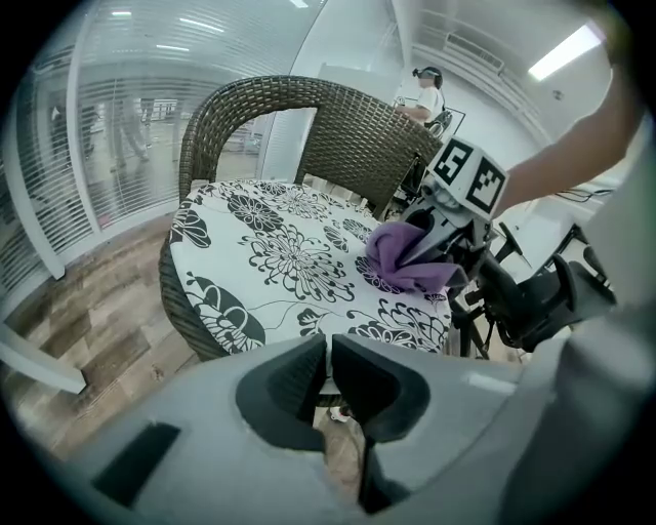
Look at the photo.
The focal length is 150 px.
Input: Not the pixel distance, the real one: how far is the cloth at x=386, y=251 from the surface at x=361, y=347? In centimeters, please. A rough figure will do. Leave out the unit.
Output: 14
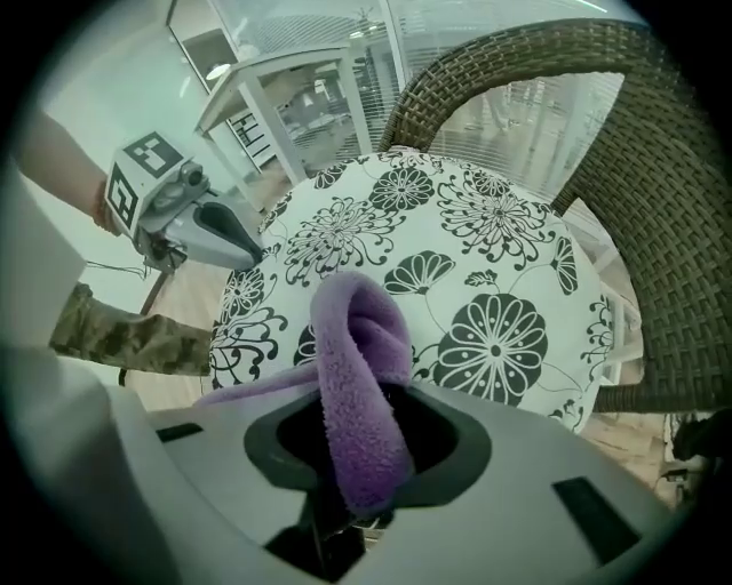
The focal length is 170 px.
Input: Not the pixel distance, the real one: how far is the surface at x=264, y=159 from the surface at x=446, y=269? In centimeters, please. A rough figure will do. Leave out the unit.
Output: 259
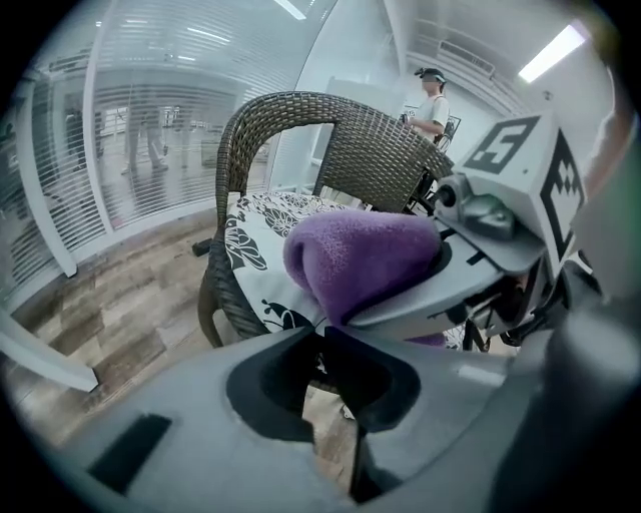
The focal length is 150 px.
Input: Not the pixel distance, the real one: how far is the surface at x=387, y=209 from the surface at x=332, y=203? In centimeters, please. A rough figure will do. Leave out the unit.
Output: 17
